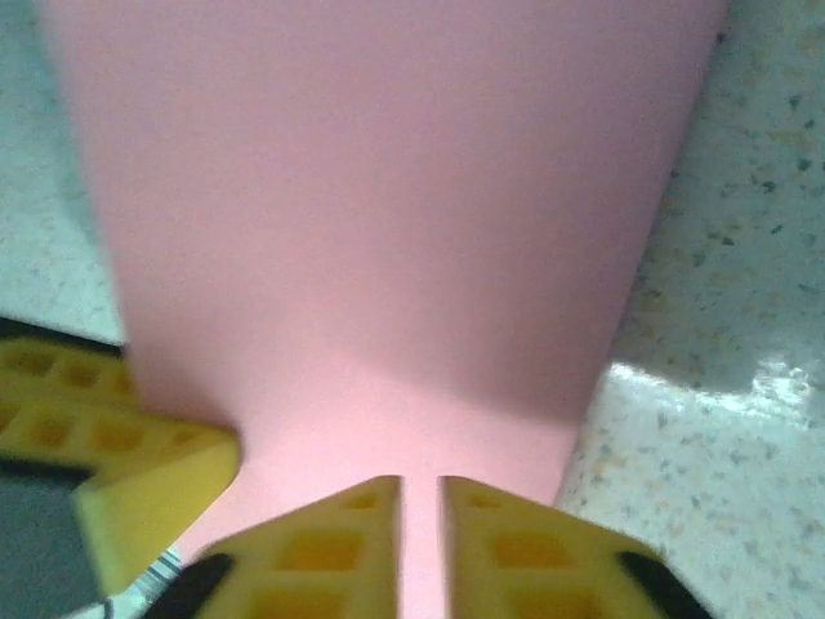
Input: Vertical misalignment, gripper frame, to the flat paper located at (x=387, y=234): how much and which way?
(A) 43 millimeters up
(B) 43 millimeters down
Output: A
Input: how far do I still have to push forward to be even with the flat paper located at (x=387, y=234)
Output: 25 millimeters
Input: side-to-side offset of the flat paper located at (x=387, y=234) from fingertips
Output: 7 millimeters left
